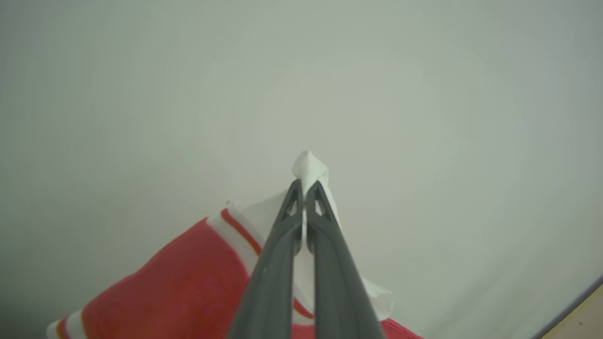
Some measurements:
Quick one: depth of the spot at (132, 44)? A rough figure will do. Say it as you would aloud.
Two hundred fifty-three millimetres.
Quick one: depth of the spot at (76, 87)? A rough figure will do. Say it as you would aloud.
Two hundred fifty-one millimetres.
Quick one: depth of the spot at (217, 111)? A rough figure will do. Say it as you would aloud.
Two hundred ninety-four millimetres.
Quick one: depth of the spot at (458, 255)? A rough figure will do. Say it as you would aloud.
Four hundred eighty millimetres.
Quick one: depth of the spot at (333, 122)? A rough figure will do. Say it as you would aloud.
Three hundred thirty-six millimetres.
